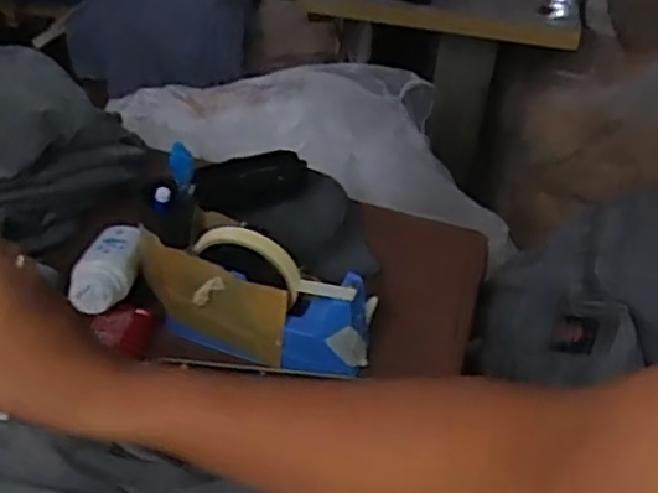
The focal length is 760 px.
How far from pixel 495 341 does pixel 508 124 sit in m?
0.704

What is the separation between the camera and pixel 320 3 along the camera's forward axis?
4.417ft

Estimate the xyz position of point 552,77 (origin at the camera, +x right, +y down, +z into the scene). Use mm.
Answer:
(372, -282, 1262)

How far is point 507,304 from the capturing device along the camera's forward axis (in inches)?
28.57

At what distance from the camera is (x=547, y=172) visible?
1.335 m

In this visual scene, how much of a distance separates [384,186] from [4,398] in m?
0.590

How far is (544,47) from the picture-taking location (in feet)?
4.228

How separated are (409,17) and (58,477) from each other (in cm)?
104.1

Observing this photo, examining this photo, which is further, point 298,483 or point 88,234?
point 88,234

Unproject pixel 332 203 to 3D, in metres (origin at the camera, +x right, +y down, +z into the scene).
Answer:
(0.004, -0.040, 0.707)

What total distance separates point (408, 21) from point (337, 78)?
374 millimetres

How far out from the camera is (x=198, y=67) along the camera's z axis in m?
1.860

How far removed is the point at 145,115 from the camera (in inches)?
36.18

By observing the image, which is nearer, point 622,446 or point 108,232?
point 622,446

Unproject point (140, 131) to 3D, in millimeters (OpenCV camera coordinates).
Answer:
(-219, -133, 894)

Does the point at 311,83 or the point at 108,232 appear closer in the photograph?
the point at 108,232

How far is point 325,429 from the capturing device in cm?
35.5

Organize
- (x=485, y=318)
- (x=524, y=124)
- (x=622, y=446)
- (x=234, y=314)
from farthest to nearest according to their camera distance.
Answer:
1. (x=524, y=124)
2. (x=485, y=318)
3. (x=234, y=314)
4. (x=622, y=446)

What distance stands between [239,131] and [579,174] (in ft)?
2.248

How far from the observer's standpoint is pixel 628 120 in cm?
122.3

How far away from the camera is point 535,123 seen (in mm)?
1306

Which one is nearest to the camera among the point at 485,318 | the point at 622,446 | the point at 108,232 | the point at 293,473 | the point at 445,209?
the point at 622,446

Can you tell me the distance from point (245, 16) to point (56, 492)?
1.501 m
